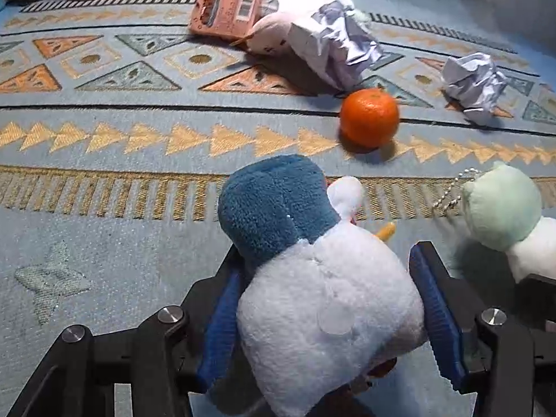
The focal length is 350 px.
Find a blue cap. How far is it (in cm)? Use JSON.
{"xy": [277, 205], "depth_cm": 9.6}
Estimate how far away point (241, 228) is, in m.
0.094
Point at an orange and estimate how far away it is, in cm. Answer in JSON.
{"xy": [369, 118], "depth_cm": 20.8}
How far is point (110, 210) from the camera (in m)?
0.150
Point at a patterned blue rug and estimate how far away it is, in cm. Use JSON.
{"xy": [80, 234], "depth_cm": 13.6}
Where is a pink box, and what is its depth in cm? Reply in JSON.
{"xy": [227, 14], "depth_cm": 26.9}
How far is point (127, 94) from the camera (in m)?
0.213
